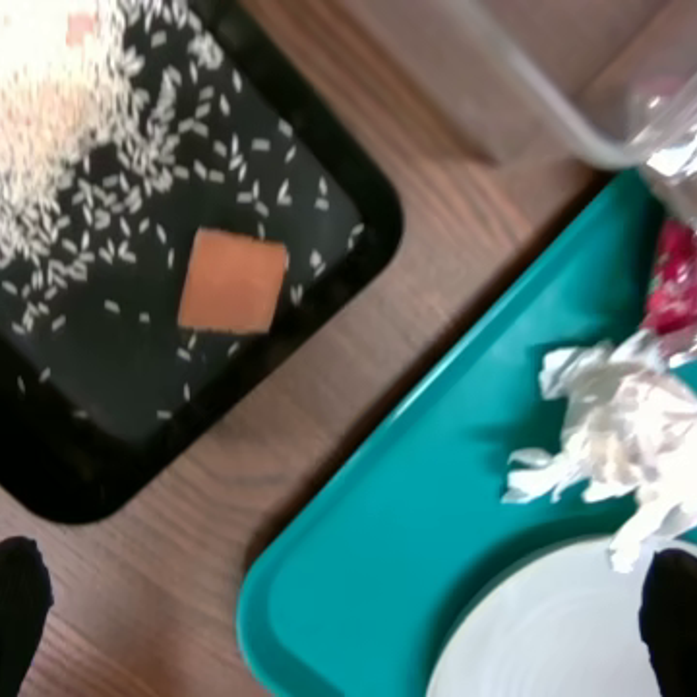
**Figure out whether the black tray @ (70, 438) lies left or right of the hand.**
left

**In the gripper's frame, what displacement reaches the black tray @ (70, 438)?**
left by 4.7 inches, down by 3.3 inches and forward by 6.2 inches

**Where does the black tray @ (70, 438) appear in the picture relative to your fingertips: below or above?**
above

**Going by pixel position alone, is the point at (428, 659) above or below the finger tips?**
below

